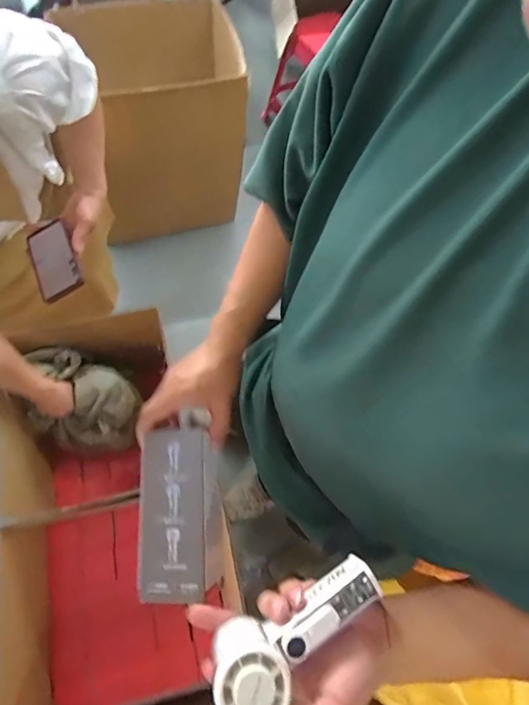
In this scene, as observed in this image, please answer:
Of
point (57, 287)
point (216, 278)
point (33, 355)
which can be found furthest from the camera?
point (216, 278)

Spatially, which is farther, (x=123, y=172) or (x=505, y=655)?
(x=123, y=172)

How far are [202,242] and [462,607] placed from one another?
4.616 ft

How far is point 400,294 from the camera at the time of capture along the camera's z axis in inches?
10.70

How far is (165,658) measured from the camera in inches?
35.07

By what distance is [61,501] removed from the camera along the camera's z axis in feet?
3.735

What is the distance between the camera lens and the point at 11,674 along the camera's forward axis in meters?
0.746

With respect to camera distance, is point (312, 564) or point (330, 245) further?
point (312, 564)

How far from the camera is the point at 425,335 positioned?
264 mm

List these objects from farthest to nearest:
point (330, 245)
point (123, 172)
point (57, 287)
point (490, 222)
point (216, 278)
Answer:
point (216, 278)
point (123, 172)
point (57, 287)
point (330, 245)
point (490, 222)

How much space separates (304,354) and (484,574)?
8.09 inches

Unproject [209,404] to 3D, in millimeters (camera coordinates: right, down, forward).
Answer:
(-65, 57, 491)

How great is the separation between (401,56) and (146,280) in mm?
1288

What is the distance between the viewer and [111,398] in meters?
1.026

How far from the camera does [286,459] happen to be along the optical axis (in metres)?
0.501

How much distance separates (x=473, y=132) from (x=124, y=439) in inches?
41.36

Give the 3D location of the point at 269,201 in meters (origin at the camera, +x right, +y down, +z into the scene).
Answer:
(0.005, -0.170, 0.463)

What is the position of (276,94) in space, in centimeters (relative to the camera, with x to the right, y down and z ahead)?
(5.1, -115.3, 180.8)

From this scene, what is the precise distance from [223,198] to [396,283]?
54.41 inches

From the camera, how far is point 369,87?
0.271 meters

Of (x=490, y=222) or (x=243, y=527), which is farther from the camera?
(x=243, y=527)

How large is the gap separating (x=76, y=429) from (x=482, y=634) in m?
0.924

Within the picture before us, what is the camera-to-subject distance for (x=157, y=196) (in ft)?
4.325
